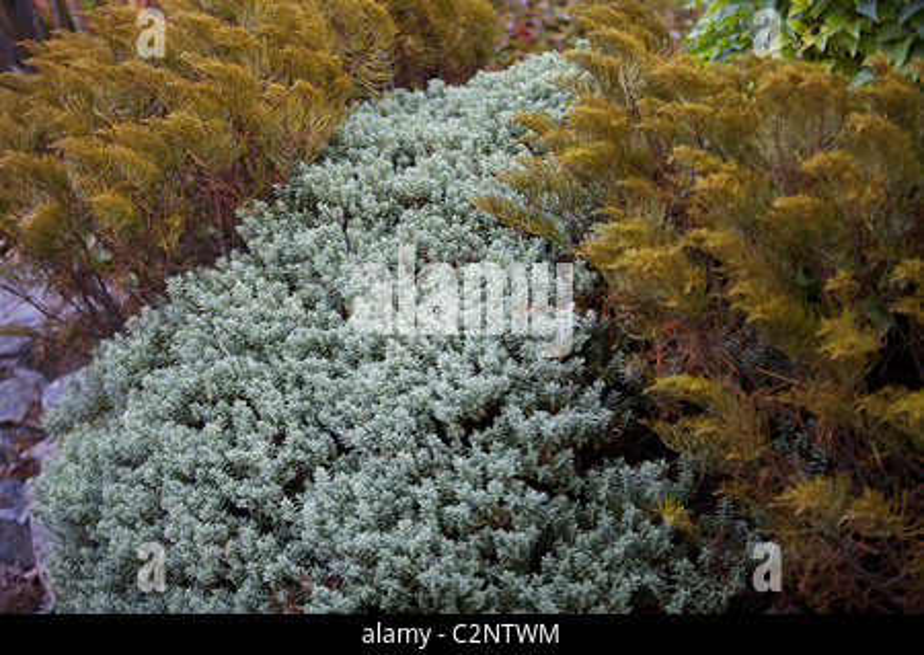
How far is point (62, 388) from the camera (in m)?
4.04
